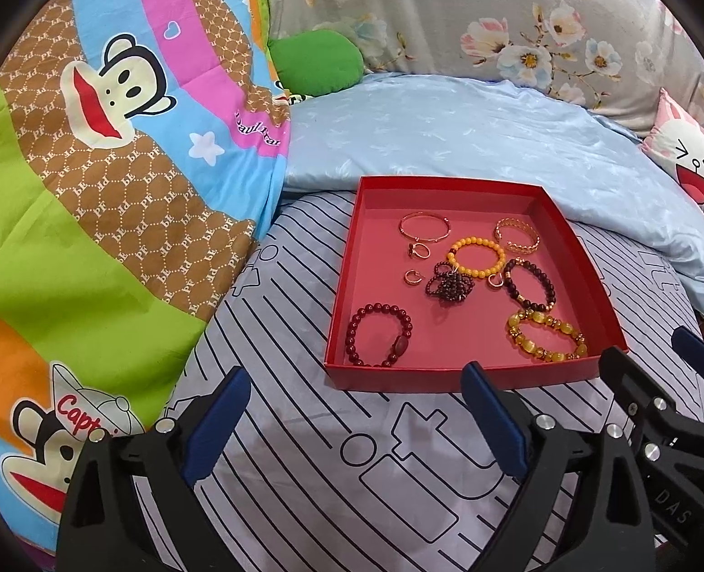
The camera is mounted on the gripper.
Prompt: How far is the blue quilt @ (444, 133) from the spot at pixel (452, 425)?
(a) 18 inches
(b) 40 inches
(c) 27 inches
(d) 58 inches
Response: a

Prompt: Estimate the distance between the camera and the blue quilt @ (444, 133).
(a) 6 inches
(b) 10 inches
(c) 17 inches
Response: c

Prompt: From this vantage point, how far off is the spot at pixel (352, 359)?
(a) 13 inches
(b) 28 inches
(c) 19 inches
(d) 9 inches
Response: d

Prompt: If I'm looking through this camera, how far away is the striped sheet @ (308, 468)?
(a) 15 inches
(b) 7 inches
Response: b

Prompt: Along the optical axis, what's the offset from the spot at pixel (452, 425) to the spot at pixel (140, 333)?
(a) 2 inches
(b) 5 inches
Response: a

